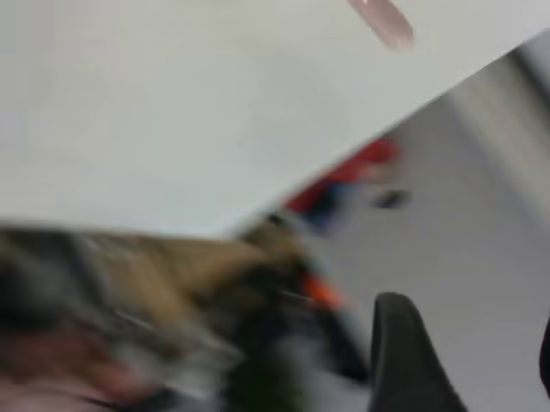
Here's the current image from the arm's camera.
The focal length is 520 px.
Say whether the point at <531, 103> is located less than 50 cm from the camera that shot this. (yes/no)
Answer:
No.
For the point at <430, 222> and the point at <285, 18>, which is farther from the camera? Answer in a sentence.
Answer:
That would be the point at <430, 222>.
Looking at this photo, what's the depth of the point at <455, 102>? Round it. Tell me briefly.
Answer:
127 cm.
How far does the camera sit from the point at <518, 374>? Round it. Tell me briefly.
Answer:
Around 136 cm.
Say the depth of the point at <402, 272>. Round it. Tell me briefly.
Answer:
Around 148 cm.
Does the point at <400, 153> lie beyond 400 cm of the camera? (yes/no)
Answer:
No.
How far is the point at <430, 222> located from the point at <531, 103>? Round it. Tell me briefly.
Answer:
Close to 42 cm.
